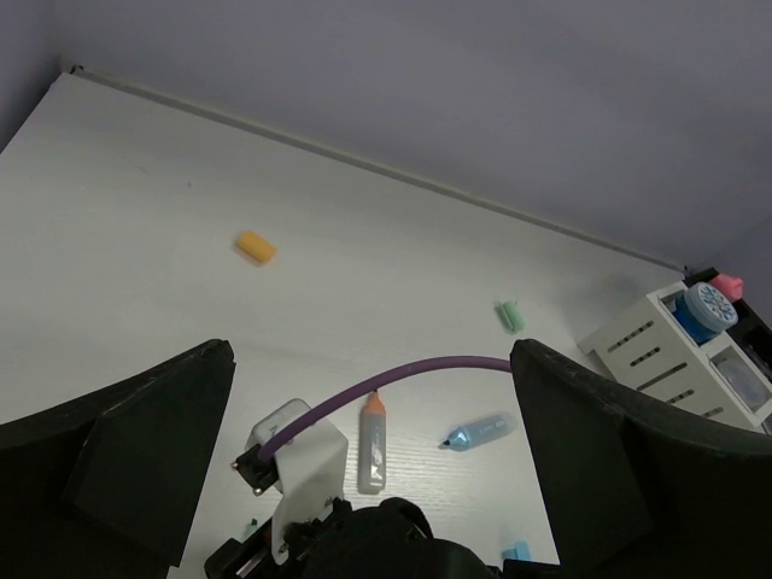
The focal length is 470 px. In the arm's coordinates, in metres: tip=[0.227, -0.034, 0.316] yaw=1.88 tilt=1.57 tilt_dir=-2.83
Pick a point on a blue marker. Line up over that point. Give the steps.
Blue marker: at (495, 427)
Where the gripper would land: (233, 543)
Error right in the picture ≈ 0.259 m
Error up in the picture ≈ 0.136 m
Picture right, in the arm's axes = (cos(yaw), sin(yaw)) = (cos(1.88), sin(1.88)) = (-0.304, 0.953)
Picture up, in the arm's axes = (-sin(yaw), cos(yaw)) = (-0.953, -0.304)
Move = error right × picture right + error up × picture up = 0.259 × (-0.304, 0.953) + 0.136 × (-0.953, -0.304) = (-0.208, 0.205) m
New position = tip + move = (0.227, -0.034) + (-0.208, 0.205) = (0.019, 0.171) m
Distance to move = √((-0.208)² + 0.205²) = 0.292 m
Lined up already (within 0.02 m)? 0.292 ≥ 0.02, so no
